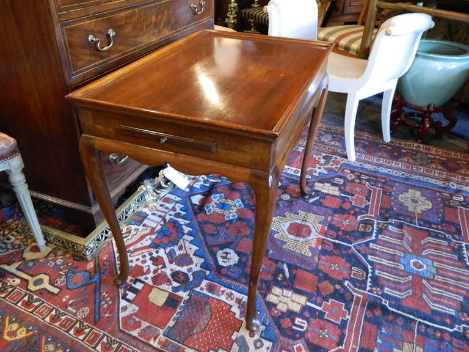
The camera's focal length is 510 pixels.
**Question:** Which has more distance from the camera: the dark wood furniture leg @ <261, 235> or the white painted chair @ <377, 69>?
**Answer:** the white painted chair

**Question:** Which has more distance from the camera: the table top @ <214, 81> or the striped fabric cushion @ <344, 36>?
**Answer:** the striped fabric cushion

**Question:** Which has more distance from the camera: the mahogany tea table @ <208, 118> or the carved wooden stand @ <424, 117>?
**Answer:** the carved wooden stand

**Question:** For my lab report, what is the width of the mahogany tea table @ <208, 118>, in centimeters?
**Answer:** I'd estimate 77.9 cm.

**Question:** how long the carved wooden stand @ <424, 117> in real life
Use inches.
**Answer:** Around 15.4 in, longest side.

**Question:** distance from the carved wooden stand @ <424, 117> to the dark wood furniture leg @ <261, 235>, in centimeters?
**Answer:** Estimated: 175.8 cm.

